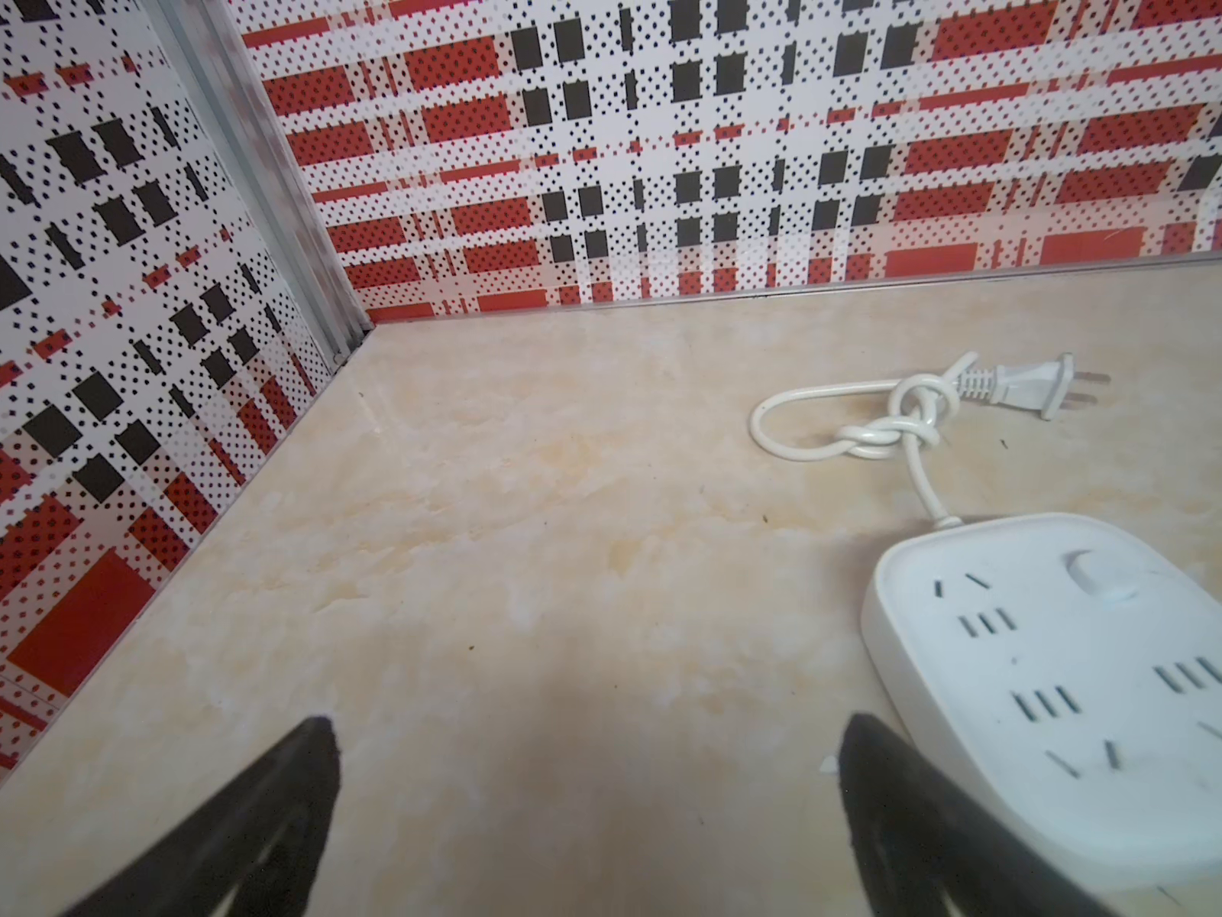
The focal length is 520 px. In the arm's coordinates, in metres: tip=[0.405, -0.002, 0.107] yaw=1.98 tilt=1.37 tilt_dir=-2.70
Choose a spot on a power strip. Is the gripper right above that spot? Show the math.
Power strip: pixel (1084, 689)
Spot straight below the gripper: (637, 904)
Error right in the picture ≈ 0.137 m
Error up in the picture ≈ 0.033 m
Picture right, in the arm's axes = (cos(yaw), sin(yaw)) = (cos(1.98), sin(1.98)) = (-0.398, 0.917)
Picture up, in the arm's axes = (-sin(yaw), cos(yaw)) = (-0.917, -0.398)
Move = error right × picture right + error up × picture up = 0.137 × (-0.398, 0.917) + 0.033 × (-0.917, -0.398) = (-0.085, 0.112) m
Goal = tip + move = (0.405, -0.002) + (-0.085, 0.112) = (0.320, 0.110) m
Length of the move = √((-0.085)² + 0.112²) = 0.141 m
Lined up (within 0.02 m)? 0.141 ≥ 0.02, so no
